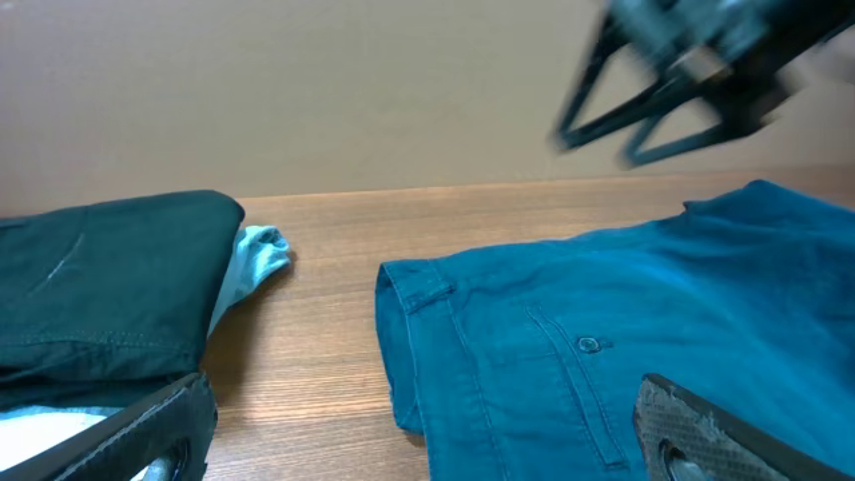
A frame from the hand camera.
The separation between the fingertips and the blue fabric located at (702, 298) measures 29.8 centimetres.
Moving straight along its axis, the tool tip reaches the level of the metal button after 14.9 centimetres.
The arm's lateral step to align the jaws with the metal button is 10.4 centimetres to the right.
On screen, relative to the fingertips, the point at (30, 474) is lower.
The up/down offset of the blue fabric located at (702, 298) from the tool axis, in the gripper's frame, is 10.4 centimetres down.
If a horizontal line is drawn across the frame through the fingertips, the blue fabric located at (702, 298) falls above it.
